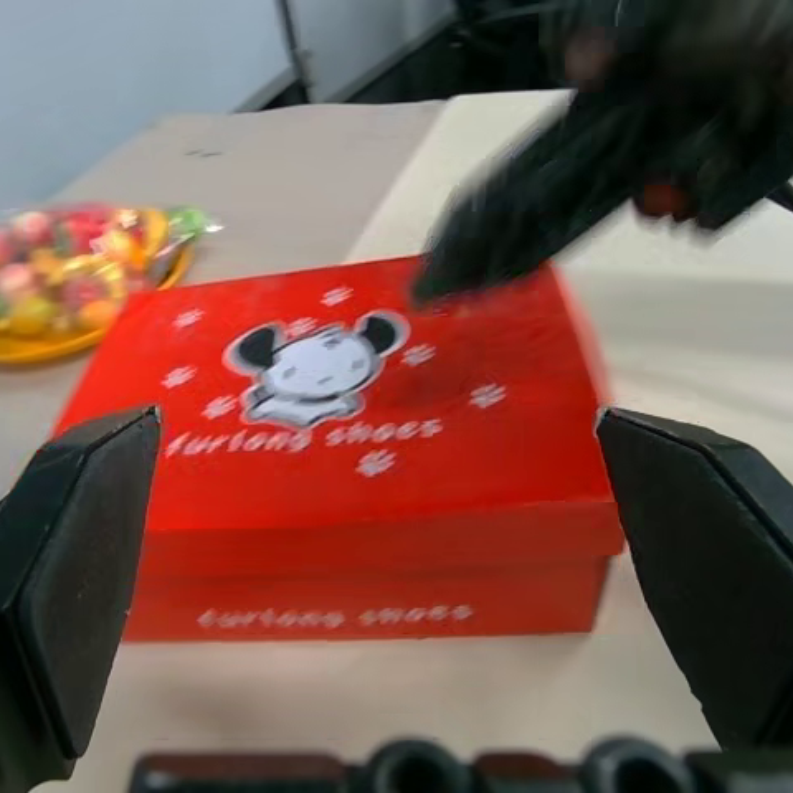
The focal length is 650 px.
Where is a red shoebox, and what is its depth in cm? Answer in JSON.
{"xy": [380, 470], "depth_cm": 20.3}
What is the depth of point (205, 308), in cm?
30.2
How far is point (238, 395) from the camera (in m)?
0.248
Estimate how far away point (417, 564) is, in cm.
20.4
